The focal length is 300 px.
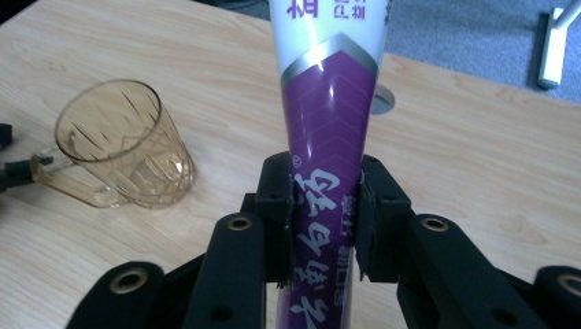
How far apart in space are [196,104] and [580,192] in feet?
1.37

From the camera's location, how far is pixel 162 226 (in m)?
0.28

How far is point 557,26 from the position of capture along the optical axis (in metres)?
1.23

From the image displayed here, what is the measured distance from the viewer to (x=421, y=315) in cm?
6.5

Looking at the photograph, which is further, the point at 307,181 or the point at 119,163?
the point at 119,163

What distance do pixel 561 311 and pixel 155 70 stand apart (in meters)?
0.43

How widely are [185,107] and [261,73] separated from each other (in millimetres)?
104

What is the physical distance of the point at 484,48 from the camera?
1244 millimetres

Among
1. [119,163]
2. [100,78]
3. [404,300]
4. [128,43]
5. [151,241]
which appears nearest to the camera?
[404,300]

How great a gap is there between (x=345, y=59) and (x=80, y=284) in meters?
0.30

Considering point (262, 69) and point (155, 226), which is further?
point (262, 69)

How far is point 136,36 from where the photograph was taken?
42.8 centimetres

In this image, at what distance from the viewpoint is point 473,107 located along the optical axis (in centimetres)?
34.8

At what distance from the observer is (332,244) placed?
0.09 meters

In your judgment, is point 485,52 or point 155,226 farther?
point 485,52

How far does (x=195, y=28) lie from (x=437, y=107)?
350 millimetres

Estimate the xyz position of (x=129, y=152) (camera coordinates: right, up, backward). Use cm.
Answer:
(-11.1, 0.8, -20.4)

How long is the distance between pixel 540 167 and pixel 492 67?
111.1 cm

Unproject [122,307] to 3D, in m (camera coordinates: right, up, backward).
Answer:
(-0.029, -0.025, -0.052)

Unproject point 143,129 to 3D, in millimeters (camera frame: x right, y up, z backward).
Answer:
(-142, 33, -287)

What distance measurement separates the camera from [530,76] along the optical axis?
115.8 centimetres

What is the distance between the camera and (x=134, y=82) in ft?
0.79

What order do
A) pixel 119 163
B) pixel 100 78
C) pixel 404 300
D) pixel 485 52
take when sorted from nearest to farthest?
pixel 404 300, pixel 119 163, pixel 100 78, pixel 485 52
